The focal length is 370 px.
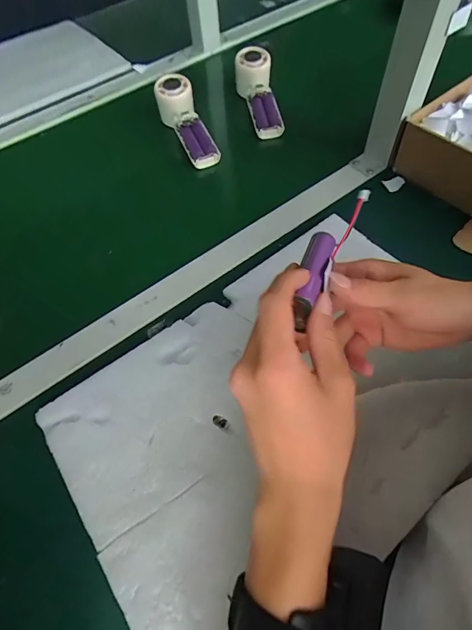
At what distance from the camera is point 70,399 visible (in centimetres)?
35.5

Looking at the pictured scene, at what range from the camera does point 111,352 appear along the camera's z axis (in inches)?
15.70

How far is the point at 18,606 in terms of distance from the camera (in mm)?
369

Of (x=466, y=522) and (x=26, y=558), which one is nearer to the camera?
(x=466, y=522)

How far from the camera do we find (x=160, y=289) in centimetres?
43.2

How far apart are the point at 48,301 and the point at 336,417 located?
21.63 inches

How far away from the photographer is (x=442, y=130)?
1.484 feet

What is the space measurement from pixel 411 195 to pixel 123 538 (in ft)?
1.635

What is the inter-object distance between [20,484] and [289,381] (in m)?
0.404

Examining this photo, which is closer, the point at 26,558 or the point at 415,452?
the point at 415,452

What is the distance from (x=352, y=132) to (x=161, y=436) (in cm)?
72.6

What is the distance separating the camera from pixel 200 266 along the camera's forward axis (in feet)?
1.452

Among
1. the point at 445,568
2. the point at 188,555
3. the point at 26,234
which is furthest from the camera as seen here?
the point at 26,234

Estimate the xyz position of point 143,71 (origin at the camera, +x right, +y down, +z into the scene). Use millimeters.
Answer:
(-170, -449, 680)

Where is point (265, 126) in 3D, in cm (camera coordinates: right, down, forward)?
(4.5, -28.6, 55.9)

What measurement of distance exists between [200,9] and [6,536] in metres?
0.829

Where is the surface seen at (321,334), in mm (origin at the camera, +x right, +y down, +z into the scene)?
(51, 12, 220)

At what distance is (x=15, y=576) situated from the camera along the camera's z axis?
1.255ft

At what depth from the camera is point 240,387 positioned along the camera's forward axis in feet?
0.672

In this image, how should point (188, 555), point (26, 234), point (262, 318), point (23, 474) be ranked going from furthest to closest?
point (26, 234), point (23, 474), point (188, 555), point (262, 318)

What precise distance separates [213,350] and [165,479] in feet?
0.418

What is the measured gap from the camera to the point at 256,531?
0.696 ft

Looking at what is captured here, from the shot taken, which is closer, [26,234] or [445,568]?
[445,568]
